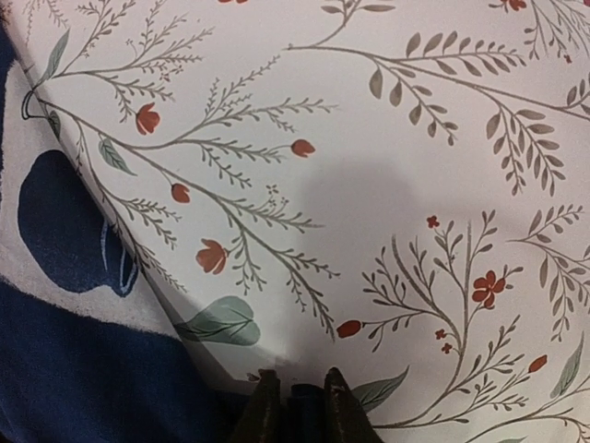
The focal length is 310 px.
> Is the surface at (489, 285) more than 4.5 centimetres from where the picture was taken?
yes
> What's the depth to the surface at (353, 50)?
9.2 centimetres
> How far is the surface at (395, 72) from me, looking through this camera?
9.1 centimetres
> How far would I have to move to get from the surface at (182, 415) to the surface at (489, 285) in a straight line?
12.3 centimetres
